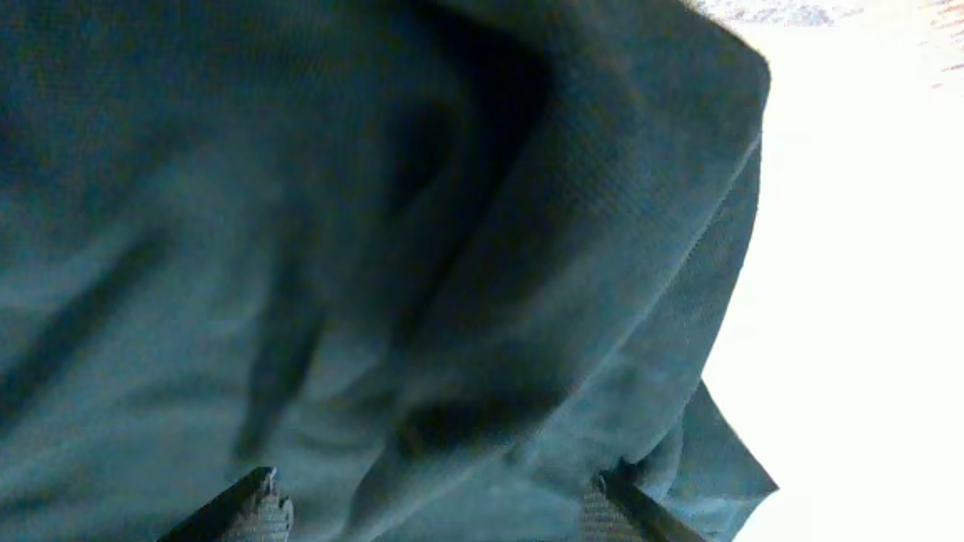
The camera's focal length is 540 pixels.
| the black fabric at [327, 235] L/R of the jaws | left |
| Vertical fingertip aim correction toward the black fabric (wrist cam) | up |
